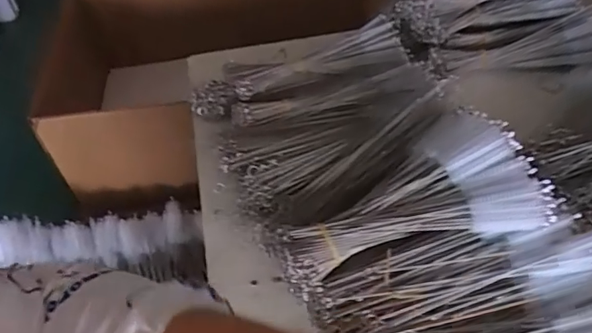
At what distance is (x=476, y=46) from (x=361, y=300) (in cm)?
34.3

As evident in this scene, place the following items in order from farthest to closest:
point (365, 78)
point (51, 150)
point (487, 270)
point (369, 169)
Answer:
point (51, 150) > point (365, 78) > point (369, 169) > point (487, 270)

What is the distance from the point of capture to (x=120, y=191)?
85.3cm

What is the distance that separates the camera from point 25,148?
1.863m

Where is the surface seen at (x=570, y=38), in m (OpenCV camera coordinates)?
(0.304, -0.141, 0.565)

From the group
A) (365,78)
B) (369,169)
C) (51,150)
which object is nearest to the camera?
(369,169)

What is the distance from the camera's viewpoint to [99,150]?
2.464ft

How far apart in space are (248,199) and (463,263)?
0.189 meters

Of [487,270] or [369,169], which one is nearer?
[487,270]

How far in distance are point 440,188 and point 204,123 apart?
0.888ft

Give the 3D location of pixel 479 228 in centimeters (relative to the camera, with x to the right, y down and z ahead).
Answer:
(14.0, 4.7, 38.8)

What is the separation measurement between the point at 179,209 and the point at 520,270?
0.569m

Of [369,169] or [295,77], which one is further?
[295,77]

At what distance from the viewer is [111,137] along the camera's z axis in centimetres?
73.2

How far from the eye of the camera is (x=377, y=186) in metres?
0.428

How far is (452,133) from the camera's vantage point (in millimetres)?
424

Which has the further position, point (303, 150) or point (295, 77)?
point (295, 77)

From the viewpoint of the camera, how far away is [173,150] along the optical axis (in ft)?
2.445

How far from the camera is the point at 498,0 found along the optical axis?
59.0 cm

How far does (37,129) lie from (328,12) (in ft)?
2.480

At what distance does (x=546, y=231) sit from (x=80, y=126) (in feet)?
1.975

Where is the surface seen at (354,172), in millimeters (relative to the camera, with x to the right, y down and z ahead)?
(52, 5, 451)

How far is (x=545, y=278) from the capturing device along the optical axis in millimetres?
371
